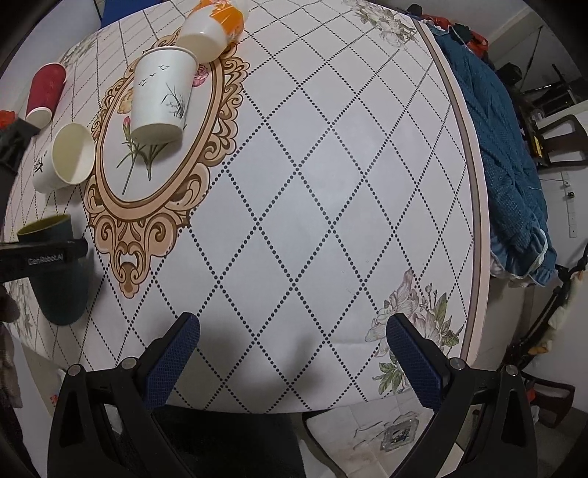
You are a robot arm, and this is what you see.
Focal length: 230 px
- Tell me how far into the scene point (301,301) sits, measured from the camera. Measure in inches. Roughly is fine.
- 8 inches
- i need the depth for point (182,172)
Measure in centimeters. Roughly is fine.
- 19 centimeters
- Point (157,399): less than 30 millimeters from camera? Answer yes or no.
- no
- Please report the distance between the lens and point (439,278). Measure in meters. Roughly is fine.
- 0.22 meters
